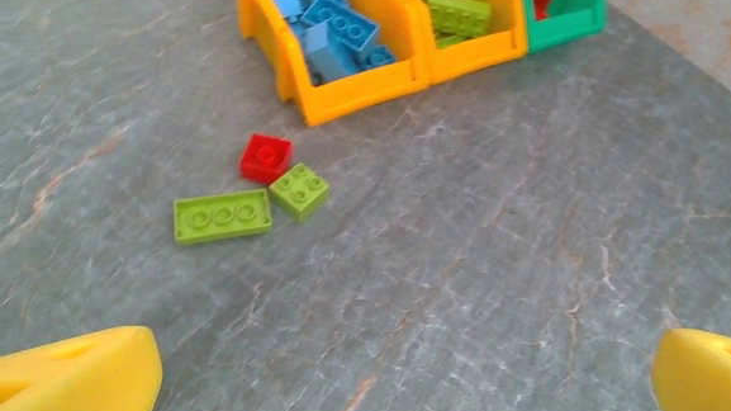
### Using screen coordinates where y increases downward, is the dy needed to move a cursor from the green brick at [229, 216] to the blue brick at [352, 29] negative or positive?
Negative.

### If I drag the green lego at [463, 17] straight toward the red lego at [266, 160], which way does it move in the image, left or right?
Left.

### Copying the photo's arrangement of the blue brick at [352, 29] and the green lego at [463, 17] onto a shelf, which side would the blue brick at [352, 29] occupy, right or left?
Left.

